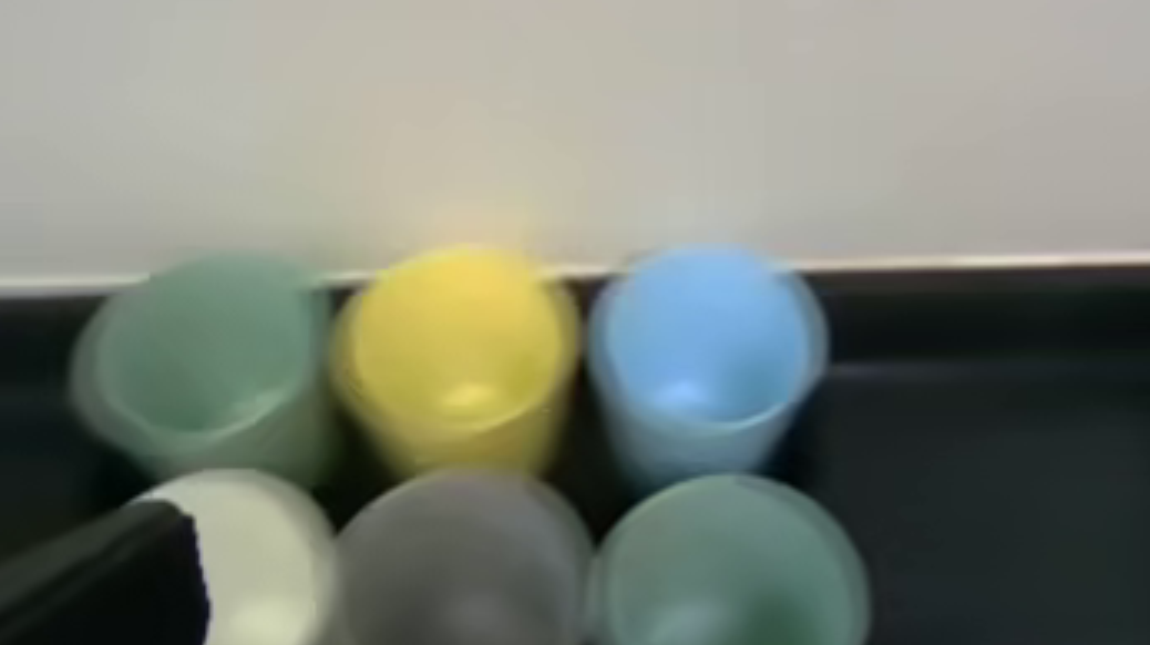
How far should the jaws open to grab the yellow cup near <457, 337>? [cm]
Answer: 8.0 cm
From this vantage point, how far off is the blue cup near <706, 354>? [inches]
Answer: 15.2 in
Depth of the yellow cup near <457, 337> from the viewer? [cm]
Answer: 38.6 cm
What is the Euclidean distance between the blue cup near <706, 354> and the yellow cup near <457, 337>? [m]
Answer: 0.089 m
